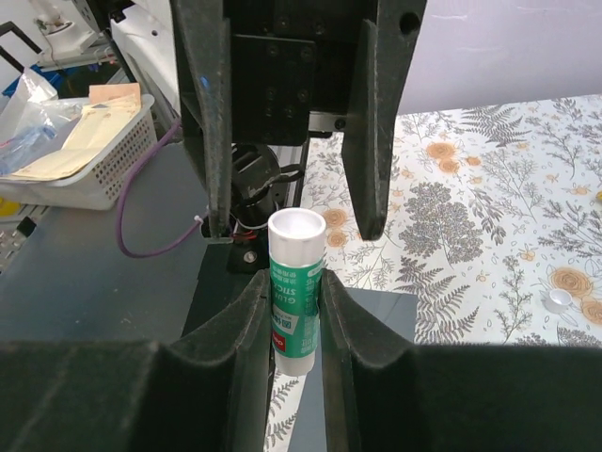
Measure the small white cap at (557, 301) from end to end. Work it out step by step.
Actual size ≈ 2.7 cm
Edges: (557, 289), (557, 313)
Size in pixels = 313 - 289 = 24 px
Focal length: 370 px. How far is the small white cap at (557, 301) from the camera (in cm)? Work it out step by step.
Distance from the camera = focal length · actual size / size in pixels = 370 · 2.7 / 24 = 41.6 cm
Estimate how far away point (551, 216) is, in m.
0.482
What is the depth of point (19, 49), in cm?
163.9
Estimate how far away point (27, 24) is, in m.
1.590
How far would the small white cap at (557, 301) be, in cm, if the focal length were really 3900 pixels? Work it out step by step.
Distance from the camera = focal length · actual size / size in pixels = 3900 · 2.7 / 24 = 438.8 cm
